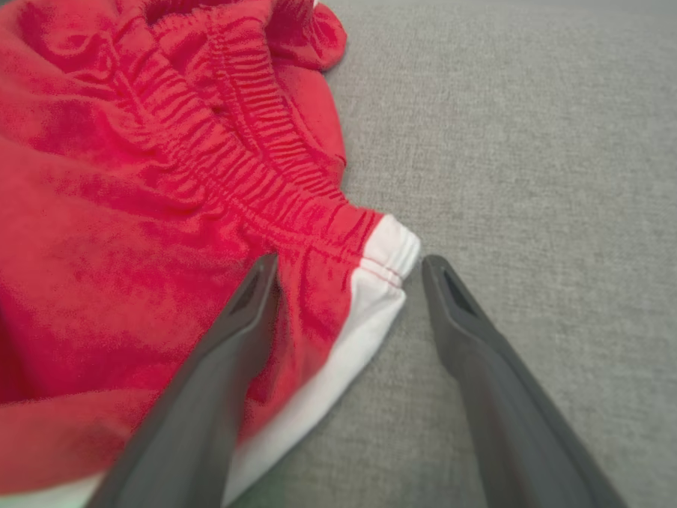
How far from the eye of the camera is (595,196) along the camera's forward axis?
111 mm

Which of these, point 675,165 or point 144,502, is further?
point 675,165

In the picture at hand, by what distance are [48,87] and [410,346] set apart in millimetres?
140

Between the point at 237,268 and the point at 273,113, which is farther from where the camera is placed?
the point at 273,113

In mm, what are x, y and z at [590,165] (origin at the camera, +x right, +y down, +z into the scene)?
(87, -30, 118)

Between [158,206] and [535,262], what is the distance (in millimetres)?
114

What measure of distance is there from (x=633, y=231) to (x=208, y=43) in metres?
0.16

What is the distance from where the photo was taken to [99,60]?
133 millimetres

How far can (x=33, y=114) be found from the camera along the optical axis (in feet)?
0.36

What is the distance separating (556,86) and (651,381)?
0.396 ft

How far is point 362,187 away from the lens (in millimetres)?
127

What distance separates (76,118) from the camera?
0.386 ft

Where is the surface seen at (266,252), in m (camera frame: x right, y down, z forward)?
(-0.022, 0.000, 0.113)

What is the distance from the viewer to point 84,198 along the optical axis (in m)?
0.10

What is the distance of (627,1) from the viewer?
0.18 m

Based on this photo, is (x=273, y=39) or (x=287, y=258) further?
(x=273, y=39)

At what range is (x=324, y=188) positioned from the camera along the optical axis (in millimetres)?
123
